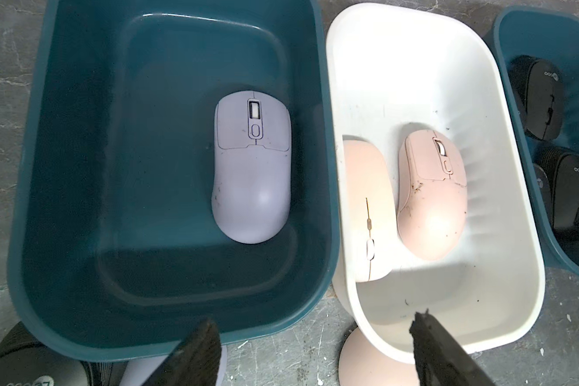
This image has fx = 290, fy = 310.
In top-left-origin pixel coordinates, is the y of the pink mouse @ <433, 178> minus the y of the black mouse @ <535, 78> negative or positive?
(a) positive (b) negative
(a)
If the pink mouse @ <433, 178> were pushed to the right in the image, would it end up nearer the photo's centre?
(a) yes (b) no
(b)
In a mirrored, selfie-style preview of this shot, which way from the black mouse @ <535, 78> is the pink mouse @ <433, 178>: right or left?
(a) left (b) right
(b)
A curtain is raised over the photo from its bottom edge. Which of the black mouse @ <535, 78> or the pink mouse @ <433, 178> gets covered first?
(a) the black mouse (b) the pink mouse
(b)
